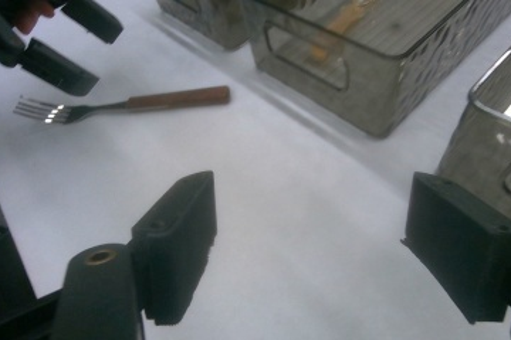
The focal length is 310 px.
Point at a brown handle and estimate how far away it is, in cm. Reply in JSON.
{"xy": [209, 95], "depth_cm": 27.6}
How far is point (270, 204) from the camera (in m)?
0.219
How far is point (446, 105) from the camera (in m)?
0.248
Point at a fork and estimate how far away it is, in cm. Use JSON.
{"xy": [48, 112], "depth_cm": 30.5}
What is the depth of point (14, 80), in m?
0.344
